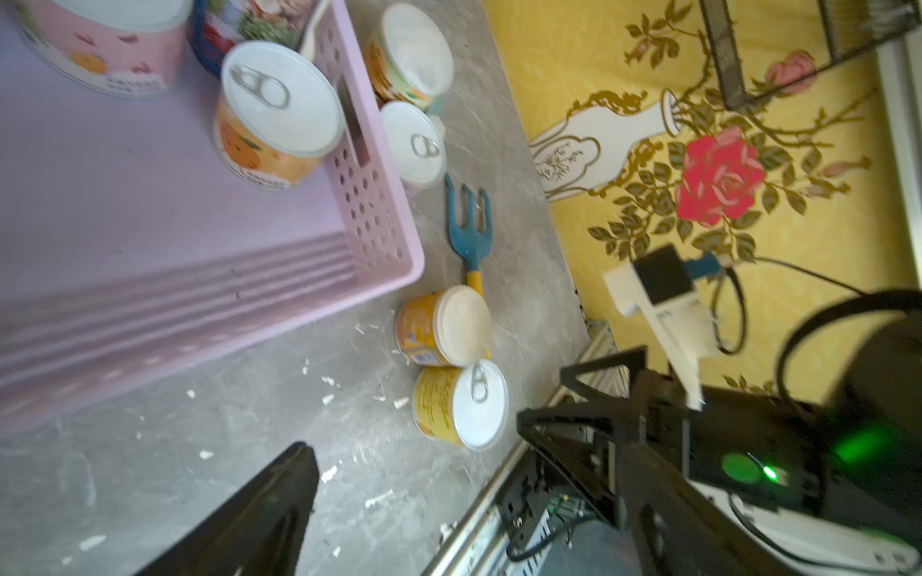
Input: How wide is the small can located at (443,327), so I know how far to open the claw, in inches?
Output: 2.4 inches
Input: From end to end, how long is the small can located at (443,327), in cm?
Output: 9.2 centimeters
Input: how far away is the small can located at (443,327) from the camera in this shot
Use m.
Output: 0.269 meters
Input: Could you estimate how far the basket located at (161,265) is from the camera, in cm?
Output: 20.8 centimeters
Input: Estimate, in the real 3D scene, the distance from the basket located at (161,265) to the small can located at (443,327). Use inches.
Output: 7.7 inches
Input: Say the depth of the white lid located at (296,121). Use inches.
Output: 8.8 inches
